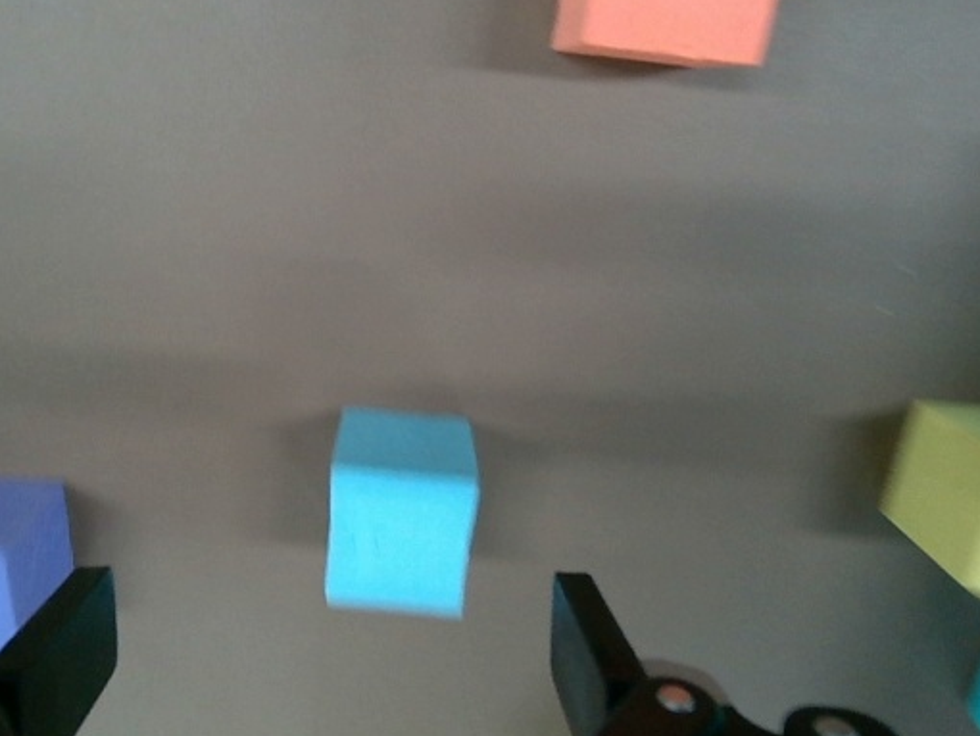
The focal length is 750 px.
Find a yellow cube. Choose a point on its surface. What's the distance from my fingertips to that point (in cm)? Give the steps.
Where the fingertips would meet: at (340, 588), depth ≈ 16.4 cm
Yellow cube: at (952, 489), depth ≈ 31.5 cm
Forward = object depth − fingertip depth = 31.5 − 16.4 = 15.1 cm
Right of the fingertips ≈ 25.2 cm
Down from the fingertips ≈ 1.3 cm
Total distance = √(forward² + right² + down²) = √(15.1² + 25.2² + 1.3²) = 29.4 cm
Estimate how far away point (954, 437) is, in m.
0.317
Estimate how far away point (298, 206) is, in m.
0.322
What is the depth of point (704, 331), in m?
0.332
